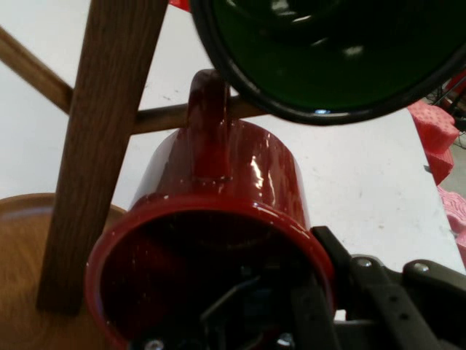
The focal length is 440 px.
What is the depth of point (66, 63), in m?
0.47
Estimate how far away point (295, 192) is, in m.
0.16
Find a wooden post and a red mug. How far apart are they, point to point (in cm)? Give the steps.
Wooden post: pixel (124, 28), depth ≈ 14.5 cm
Red mug: pixel (219, 204), depth ≈ 13.1 cm
Difference across the image ≈ 6.5 cm
Depth difference = 14.5 - 13.1 = 1.4 cm
Total distance = sqrt(difference across the image^2 + depth difference^2) = sqrt(6.5^2 + 1.4^2) = 6.6 cm
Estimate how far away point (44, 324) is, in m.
0.24
